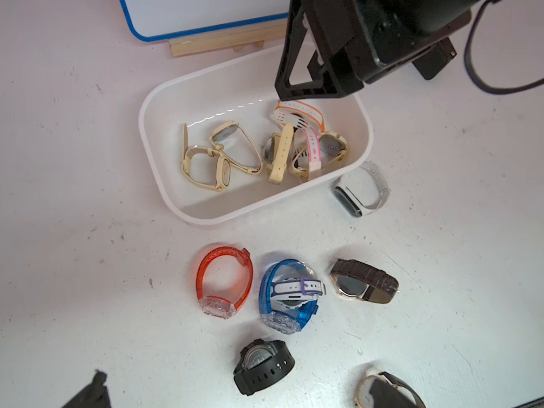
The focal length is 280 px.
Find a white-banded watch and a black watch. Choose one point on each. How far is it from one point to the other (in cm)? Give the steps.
White-banded watch: at (359, 192), depth ≈ 36.1 cm
Black watch: at (263, 366), depth ≈ 25.4 cm
Gap across the image ≈ 21.6 cm
Depth gap = 36.1 - 25.4 = 10.7 cm
Distance = sqrt(gap across the image^2 + depth gap^2) = sqrt(21.6^2 + 10.7^2) = 24.1 cm
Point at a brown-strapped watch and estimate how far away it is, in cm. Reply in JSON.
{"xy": [363, 283], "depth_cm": 29.0}
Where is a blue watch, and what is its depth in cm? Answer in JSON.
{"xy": [289, 295], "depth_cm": 30.3}
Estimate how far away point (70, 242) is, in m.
0.327
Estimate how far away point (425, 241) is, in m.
0.351
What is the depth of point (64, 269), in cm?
32.0
